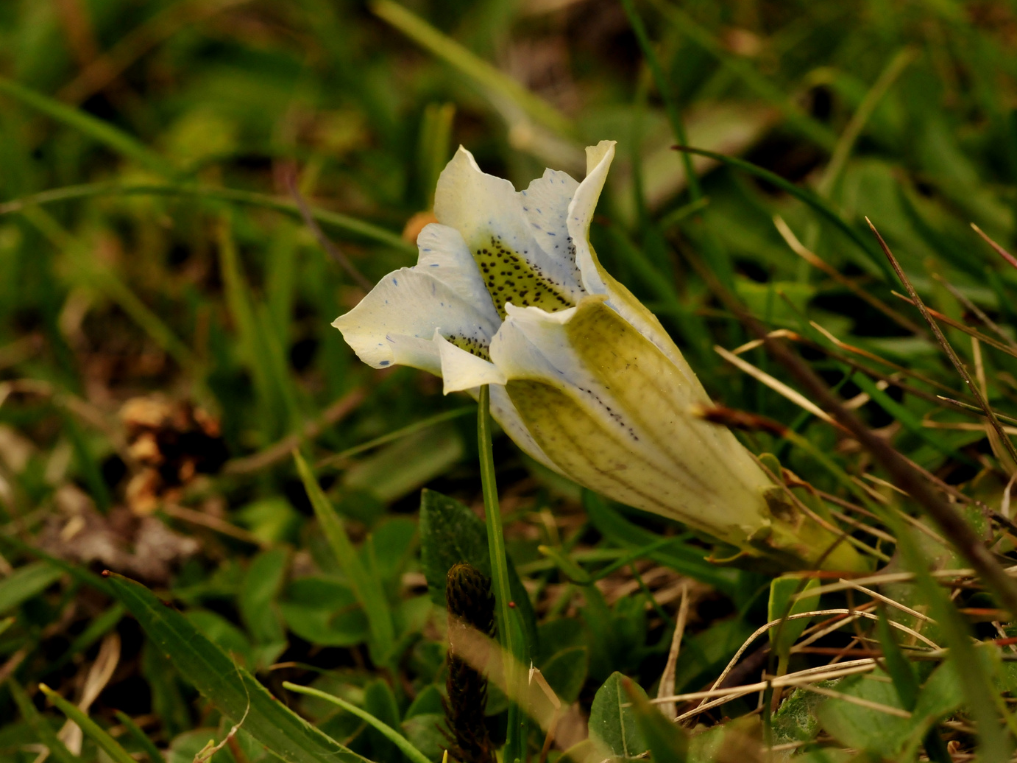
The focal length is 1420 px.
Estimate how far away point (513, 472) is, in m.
0.181
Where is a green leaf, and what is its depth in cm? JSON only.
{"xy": [352, 565], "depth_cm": 14.7}
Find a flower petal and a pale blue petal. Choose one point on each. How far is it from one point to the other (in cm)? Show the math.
Flower petal: at (625, 417), depth ≈ 12.7 cm
Pale blue petal: at (412, 321), depth ≈ 12.8 cm
Offset across the image ≈ 2.1 cm
Depth offset = 12.8 − 12.7 = 0.1 cm
Total distance = √(offset across the image² + depth offset²) = √(2.1² + 0.1²) = 2.1 cm
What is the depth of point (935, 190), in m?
0.191
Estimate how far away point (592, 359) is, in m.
0.123
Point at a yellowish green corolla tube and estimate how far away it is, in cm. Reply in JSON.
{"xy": [573, 361], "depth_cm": 12.3}
